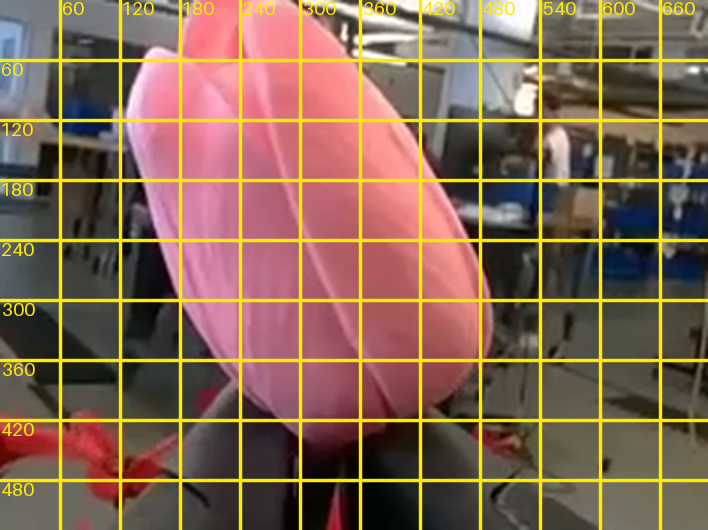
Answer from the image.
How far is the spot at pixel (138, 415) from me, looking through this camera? Approximately 366 cm.
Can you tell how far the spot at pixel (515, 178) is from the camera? Approximately 506 cm.
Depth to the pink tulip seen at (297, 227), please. Approximately 8 cm.
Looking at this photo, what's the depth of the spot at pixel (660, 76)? Approximately 569 cm.
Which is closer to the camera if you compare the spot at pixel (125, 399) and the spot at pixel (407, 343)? The spot at pixel (407, 343).
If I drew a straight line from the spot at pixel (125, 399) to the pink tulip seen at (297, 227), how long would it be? Approximately 389 cm.
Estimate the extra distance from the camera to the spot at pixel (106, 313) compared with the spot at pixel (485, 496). Approximately 495 cm.
